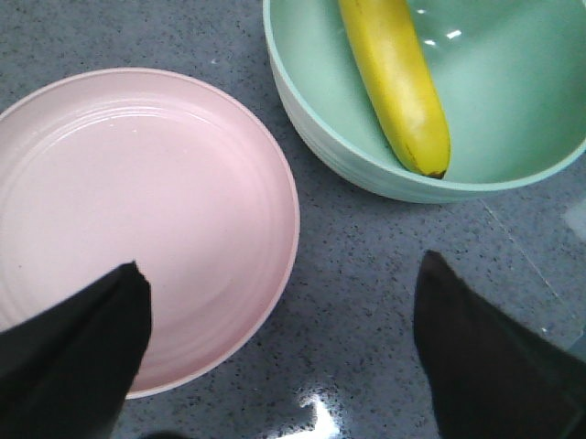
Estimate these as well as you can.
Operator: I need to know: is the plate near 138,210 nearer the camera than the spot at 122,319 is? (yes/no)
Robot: no
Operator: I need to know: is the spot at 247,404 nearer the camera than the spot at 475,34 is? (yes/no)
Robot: yes
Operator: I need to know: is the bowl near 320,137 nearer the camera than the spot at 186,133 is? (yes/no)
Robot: yes
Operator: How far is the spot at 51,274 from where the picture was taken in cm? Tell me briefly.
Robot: Somewhere near 26.1 cm.
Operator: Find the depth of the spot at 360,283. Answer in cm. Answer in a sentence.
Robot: It's roughly 28.6 cm from the lens.
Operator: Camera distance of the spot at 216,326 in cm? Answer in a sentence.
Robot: I'd say 25.6 cm.
